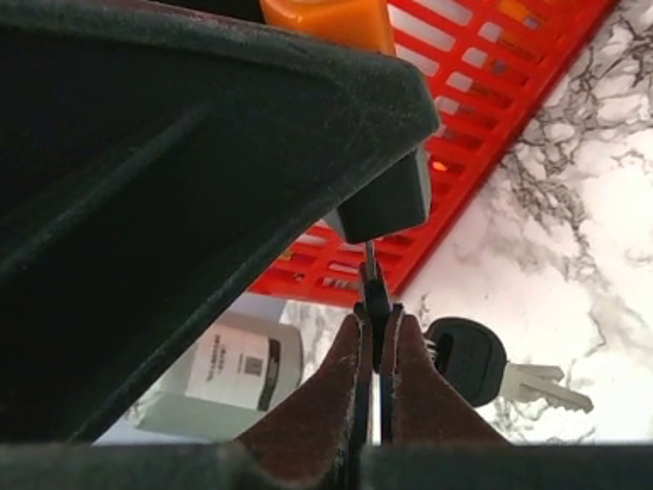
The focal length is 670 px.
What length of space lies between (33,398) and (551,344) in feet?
0.80

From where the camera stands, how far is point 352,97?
9.4 centimetres

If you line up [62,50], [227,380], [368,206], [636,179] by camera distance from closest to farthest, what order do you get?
[62,50]
[368,206]
[636,179]
[227,380]

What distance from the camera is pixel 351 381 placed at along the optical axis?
0.10 meters

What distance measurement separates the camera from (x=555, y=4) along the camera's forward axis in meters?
0.32

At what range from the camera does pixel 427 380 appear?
103mm

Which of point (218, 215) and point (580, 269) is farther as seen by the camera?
point (580, 269)

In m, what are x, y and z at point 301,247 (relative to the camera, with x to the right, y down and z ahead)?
(-0.013, 0.001, 0.392)

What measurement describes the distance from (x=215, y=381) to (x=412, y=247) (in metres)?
0.21

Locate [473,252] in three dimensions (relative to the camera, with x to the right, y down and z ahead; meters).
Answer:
(0.084, 0.004, 0.375)

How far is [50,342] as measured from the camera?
0.09 meters

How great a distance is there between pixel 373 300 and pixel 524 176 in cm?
23.3

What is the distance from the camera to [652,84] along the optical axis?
282 millimetres

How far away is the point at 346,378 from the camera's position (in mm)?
105

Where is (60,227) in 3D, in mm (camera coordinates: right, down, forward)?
(-31, -2, 84)

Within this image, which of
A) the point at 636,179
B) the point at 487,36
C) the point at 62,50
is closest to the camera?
the point at 62,50

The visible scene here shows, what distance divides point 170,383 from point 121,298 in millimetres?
435

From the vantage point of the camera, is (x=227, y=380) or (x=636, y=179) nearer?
(x=636, y=179)

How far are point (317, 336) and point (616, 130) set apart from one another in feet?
1.05

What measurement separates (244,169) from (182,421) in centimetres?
46.4

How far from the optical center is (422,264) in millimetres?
425

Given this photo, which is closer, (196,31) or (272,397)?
(196,31)

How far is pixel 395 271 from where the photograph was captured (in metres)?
0.42
